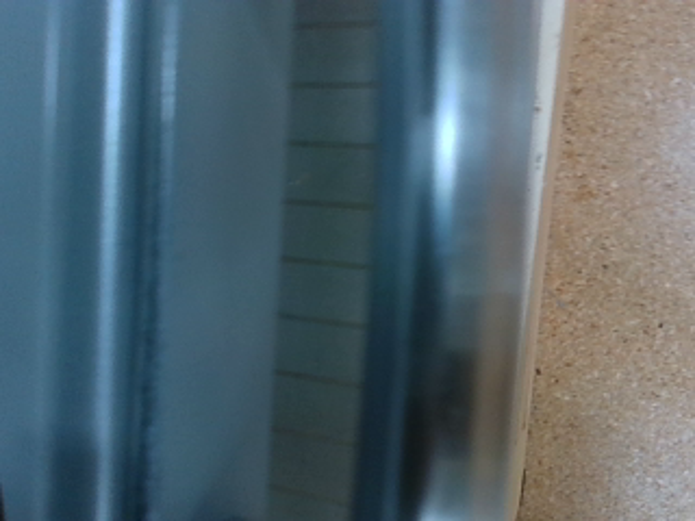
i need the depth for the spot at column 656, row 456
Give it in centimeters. 29.5 centimeters
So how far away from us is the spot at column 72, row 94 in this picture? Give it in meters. 0.095 meters
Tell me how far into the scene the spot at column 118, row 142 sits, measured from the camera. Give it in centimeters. 9.4 centimeters
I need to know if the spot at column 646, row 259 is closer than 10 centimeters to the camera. No
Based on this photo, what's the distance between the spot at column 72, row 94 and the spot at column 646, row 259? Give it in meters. 0.263 meters
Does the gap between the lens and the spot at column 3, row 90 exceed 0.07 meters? Yes
